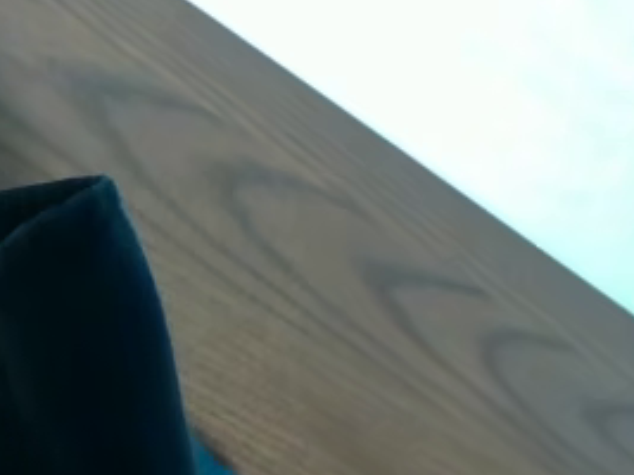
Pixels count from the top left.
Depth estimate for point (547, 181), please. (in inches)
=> 20.8
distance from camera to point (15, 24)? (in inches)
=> 14.1
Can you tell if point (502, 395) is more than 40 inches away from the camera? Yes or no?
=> no
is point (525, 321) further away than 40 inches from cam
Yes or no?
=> no
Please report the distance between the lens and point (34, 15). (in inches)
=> 14.5
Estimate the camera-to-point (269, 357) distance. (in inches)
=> 15.1
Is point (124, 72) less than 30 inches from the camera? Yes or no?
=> yes
